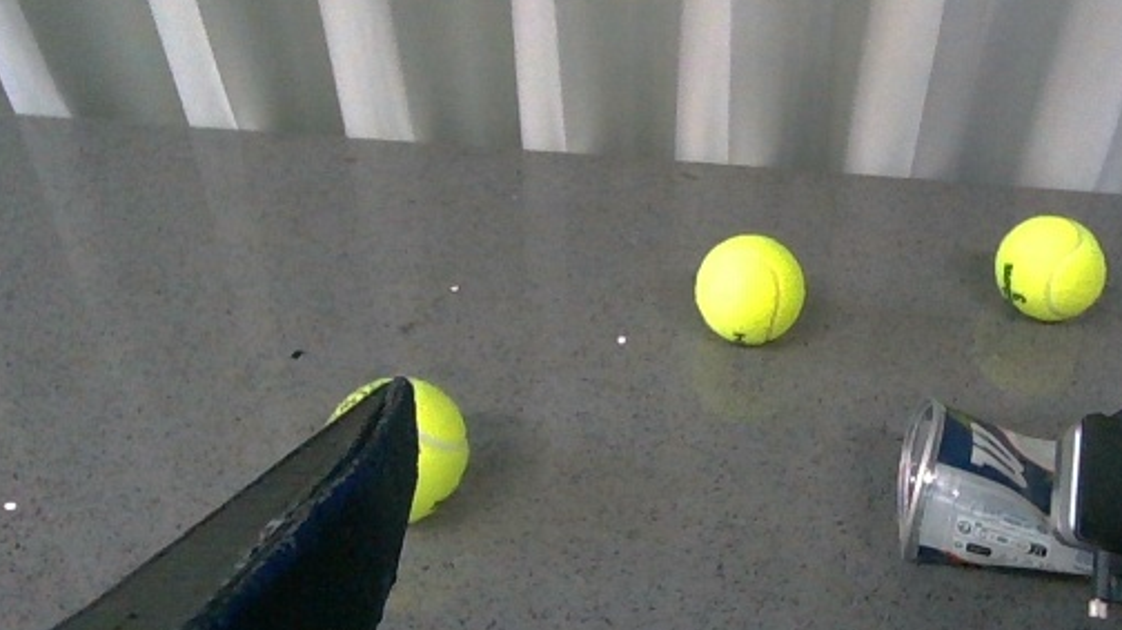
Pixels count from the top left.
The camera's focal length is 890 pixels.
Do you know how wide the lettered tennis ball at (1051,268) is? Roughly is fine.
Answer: 7 cm
